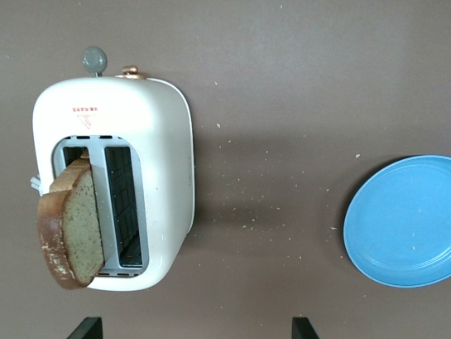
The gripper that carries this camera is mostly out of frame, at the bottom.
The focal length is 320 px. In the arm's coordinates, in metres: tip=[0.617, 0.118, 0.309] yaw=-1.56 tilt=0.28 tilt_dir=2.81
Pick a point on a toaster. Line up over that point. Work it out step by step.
Toaster: at (130, 120)
Spot straight below the gripper: (232, 169)
Offset right in the image ≈ -0.082 m
Offset up in the image ≈ 0.086 m
Image right, in the arm's axes = (cos(yaw), sin(yaw)) = (cos(-1.56), sin(-1.56)) = (0.011, -1.000)
Image up, in the arm's axes = (-sin(yaw), cos(yaw)) = (1.000, 0.011)
Move = offset right · image right + offset up · image up = -0.082 · (0.011, -1.000) + 0.086 · (1.000, 0.011) = (0.085, 0.083) m
New position = tip + move = (0.617, 0.118) + (0.085, 0.083) = (0.702, 0.201) m
Distance to move = √(0.085² + 0.083²) = 0.119 m
Lined up before the move (within 0.02 m)? 0.119 ≥ 0.02, so no
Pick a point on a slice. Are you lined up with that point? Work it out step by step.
Slice: at (68, 215)
Spot straight below the gripper: (232, 169)
Offset right in the image ≈ -0.123 m
Offset up in the image ≈ 0.016 m, after correcting for the viewing angle (in raw pixels, the point is below the landing spot)
Image right, in the arm's axes = (cos(yaw), sin(yaw)) = (cos(-1.56), sin(-1.56)) = (0.011, -1.000)
Image up, in the arm's axes = (-sin(yaw), cos(yaw)) = (1.000, 0.011)
Move = offset right · image right + offset up · image up = -0.123 · (0.011, -1.000) + 0.016 · (1.000, 0.011) = (0.015, 0.123) m
New position = tip + move = (0.617, 0.118) + (0.015, 0.123) = (0.632, 0.241) m
Distance to move = √(0.015² + 0.123²) = 0.124 m
Lined up (within 0.02 m)? 0.124 ≥ 0.02, so no
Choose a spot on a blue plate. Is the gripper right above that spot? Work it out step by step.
Blue plate: at (411, 232)
Spot straight below the gripper: (232, 169)
Offset right in the image ≈ 0.264 m
Offset up in the image ≈ -0.092 m
Image right, in the arm's axes = (cos(yaw), sin(yaw)) = (cos(-1.56), sin(-1.56)) = (0.011, -1.000)
Image up, in the arm's axes = (-sin(yaw), cos(yaw)) = (1.000, 0.011)
Move = offset right · image right + offset up · image up = 0.264 · (0.011, -1.000) + (-0.092) · (1.000, 0.011) = (-0.089, -0.265) m
New position = tip + move = (0.617, 0.118) + (-0.089, -0.265) = (0.528, -0.147) m
Distance to move = √((-0.089)² + (-0.265)²) = 0.280 m
Lined up (within 0.02 m)? 0.280 ≥ 0.02, so no
